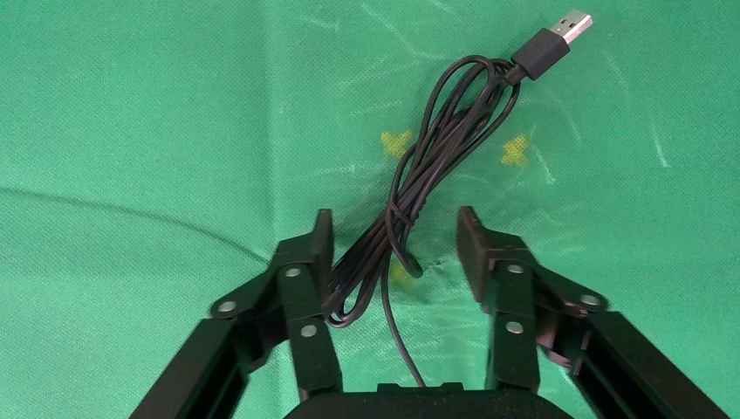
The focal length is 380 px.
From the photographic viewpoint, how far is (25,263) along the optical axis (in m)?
0.17

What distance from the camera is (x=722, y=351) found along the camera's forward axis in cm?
19.7

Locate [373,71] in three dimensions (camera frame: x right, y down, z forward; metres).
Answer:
(0.000, -0.064, 0.169)

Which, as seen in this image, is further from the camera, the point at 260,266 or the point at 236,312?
the point at 260,266

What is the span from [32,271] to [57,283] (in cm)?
1.1

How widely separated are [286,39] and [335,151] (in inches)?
2.07

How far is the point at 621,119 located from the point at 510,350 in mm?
149

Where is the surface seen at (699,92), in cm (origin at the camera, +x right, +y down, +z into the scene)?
(15.6, -5.8, 18.0)

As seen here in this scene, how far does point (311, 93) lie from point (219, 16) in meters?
0.05

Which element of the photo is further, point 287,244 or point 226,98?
point 226,98

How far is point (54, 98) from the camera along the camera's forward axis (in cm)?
16.2

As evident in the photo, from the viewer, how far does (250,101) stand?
0.17 meters

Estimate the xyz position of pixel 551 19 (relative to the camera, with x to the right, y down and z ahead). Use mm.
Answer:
(82, -88, 172)

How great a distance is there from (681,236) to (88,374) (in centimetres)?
29.5

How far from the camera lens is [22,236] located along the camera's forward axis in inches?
6.59

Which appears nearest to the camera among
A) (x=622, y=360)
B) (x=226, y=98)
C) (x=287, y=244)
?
(x=622, y=360)

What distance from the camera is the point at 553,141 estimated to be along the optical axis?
0.18m

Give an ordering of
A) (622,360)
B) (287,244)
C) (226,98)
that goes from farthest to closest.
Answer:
(226,98) → (287,244) → (622,360)

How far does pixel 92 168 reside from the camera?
0.17 metres

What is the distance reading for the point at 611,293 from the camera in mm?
189

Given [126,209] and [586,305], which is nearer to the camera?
[586,305]

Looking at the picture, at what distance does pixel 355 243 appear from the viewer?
17.2 cm

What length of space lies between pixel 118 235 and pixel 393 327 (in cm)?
13.2
